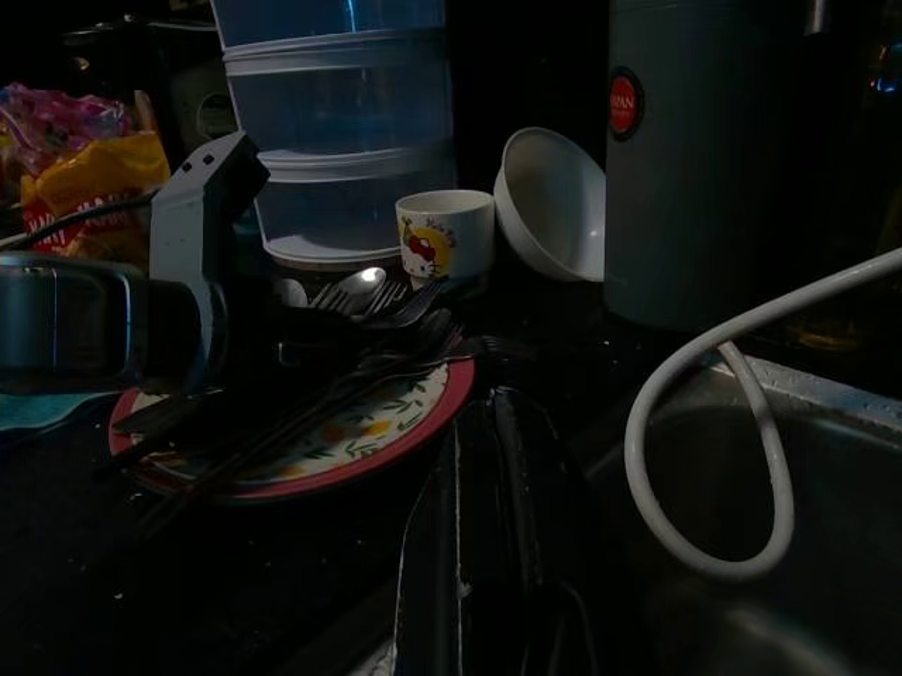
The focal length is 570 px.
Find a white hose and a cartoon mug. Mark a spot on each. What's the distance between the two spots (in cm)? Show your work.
White hose: pixel (888, 264), depth: about 28.6 cm
Cartoon mug: pixel (446, 226), depth: about 44.5 cm
Difference across the image: about 23.2 cm
Depth difference = 44.5 - 28.6 = 15.9 cm
Total distance = sqrt(difference across the image^2 + depth difference^2) = sqrt(23.2^2 + 15.9^2) = 28.1 cm
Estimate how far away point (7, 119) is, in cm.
53.3
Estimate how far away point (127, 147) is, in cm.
56.1
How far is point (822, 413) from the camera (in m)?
0.356
